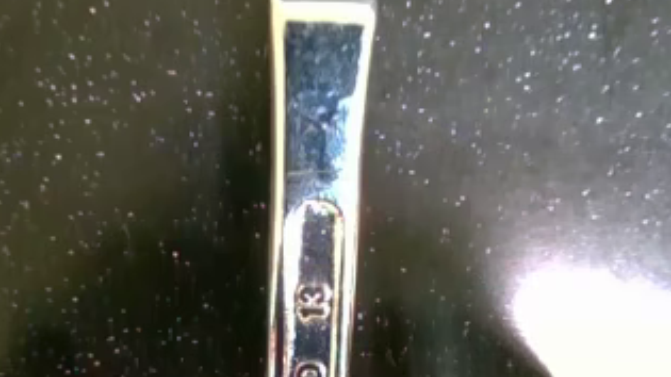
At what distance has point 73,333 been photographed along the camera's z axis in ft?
0.325

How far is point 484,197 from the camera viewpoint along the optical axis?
0.347 ft

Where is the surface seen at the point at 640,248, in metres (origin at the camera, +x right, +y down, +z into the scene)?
(0.045, 0.009, 0.108)

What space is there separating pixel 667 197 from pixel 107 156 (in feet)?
0.273

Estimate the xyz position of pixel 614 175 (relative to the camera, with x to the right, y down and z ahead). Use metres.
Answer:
(0.041, -0.002, 0.108)

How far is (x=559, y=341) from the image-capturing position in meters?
0.107

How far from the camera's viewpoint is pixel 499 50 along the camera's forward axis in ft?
0.347

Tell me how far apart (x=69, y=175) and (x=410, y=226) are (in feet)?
0.168

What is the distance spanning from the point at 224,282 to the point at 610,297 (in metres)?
0.058

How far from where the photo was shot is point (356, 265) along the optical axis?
0.103m

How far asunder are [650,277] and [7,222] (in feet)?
0.317

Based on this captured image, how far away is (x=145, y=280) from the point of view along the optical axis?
100 millimetres

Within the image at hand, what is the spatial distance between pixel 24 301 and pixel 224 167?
0.036 metres

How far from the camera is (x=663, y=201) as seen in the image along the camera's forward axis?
109 mm

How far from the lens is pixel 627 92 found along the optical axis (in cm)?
10.8

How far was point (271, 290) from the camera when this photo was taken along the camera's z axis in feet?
0.320

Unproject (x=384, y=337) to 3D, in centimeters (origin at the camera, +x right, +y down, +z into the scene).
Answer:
(0.7, 2.3, 10.5)

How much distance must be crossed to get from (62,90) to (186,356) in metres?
0.043
